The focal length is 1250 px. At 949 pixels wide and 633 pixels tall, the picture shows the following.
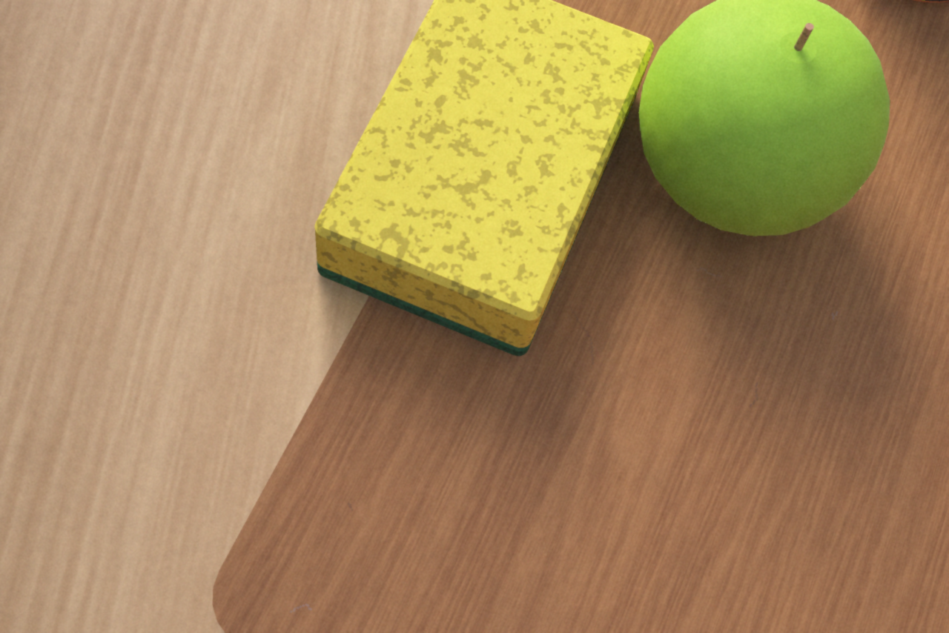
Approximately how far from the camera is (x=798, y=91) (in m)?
0.362

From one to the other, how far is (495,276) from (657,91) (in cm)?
7.7

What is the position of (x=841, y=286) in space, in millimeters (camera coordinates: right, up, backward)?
(123, 10, -417)

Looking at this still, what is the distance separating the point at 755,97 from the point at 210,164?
0.583 ft

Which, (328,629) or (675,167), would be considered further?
(675,167)

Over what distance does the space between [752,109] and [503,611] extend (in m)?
0.163

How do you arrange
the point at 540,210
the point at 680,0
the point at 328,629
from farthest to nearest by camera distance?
1. the point at 680,0
2. the point at 540,210
3. the point at 328,629

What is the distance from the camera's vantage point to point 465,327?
0.393 m

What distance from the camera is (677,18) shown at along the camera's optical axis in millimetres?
456

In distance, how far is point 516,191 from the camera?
0.384m

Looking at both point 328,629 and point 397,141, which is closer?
point 328,629

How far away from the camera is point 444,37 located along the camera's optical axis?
1.330 feet

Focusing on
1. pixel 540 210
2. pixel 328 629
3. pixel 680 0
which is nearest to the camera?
pixel 328 629

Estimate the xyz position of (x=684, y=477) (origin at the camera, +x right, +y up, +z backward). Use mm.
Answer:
(65, -50, -385)

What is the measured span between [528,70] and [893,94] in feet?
0.467

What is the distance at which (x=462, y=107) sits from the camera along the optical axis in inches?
15.55

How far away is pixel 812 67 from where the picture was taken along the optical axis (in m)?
0.364

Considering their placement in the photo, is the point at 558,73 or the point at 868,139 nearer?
the point at 868,139

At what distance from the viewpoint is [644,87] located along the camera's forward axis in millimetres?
398

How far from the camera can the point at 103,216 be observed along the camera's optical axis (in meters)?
0.404

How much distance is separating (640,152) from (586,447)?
110 millimetres

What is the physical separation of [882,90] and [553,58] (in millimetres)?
103

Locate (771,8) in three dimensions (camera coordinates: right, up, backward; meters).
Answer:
(0.089, 0.092, -0.374)
